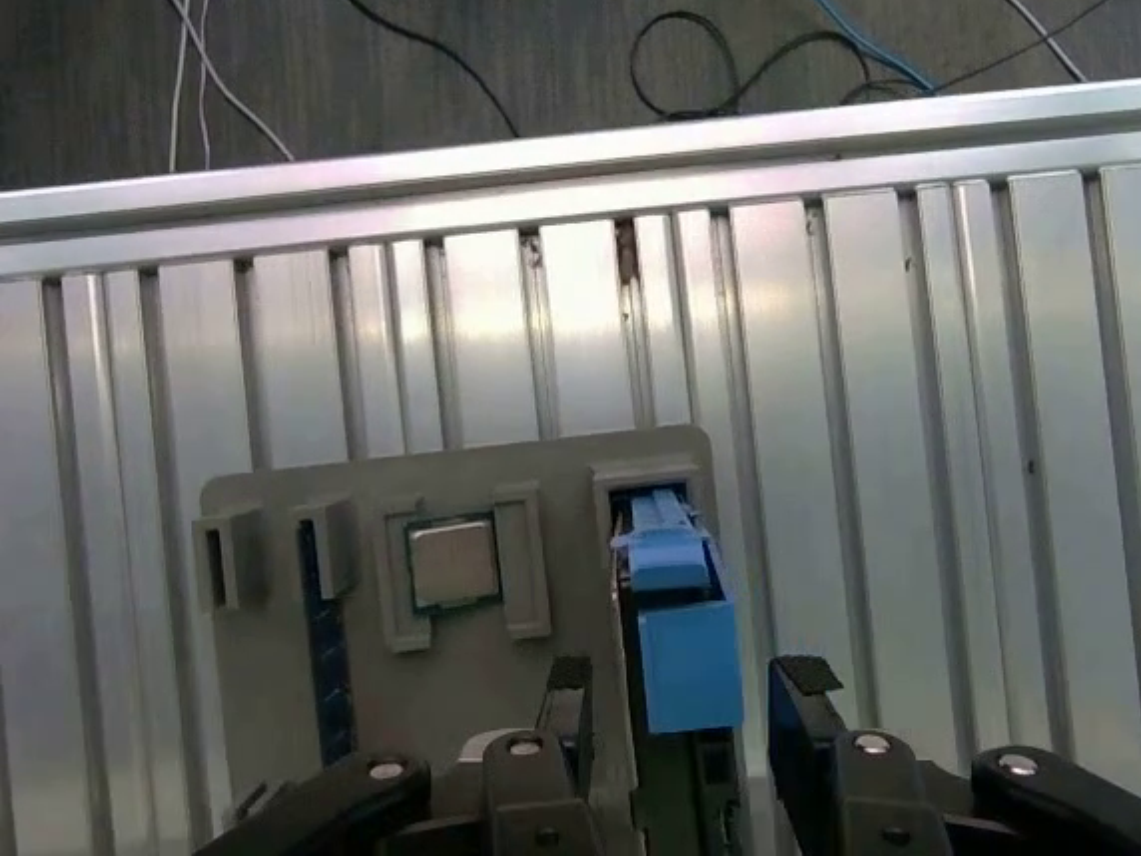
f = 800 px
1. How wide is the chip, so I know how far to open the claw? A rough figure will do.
roughly 3 centimeters
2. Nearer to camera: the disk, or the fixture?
the disk
